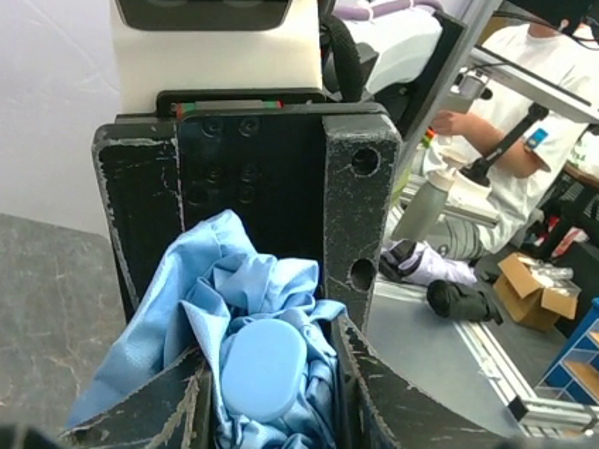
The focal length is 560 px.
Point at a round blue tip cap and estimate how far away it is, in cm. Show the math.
Location: (262, 363)
Edge pixels: (224, 361), (304, 378)
Size in pixels = √((304 - 224)² + (378 - 361)²) = 82 px
True size ≈ 1.6 cm
Distance from the camera = focal length × true size / size in pixels = 560 × 1.6 / 82 = 10.9 cm
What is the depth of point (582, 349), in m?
2.364
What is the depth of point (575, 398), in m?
2.294
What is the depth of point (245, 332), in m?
0.112
